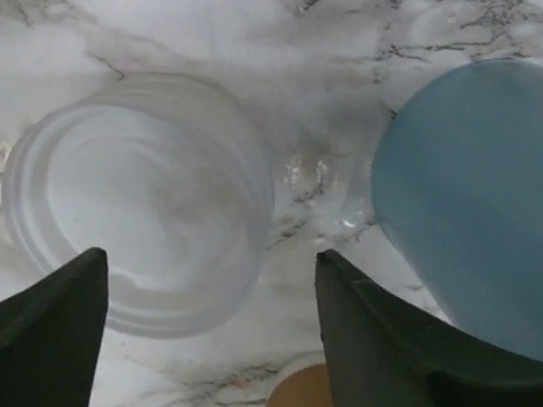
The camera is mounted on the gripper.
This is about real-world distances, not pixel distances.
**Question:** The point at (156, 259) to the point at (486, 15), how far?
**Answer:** about 17.0 cm

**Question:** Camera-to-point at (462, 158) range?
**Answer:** about 18.9 cm

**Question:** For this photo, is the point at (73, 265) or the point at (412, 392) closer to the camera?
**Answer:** the point at (412, 392)

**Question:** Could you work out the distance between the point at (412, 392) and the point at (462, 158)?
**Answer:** about 13.1 cm

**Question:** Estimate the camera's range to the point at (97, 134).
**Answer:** about 16.9 cm

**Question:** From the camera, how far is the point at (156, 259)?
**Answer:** about 19.2 cm

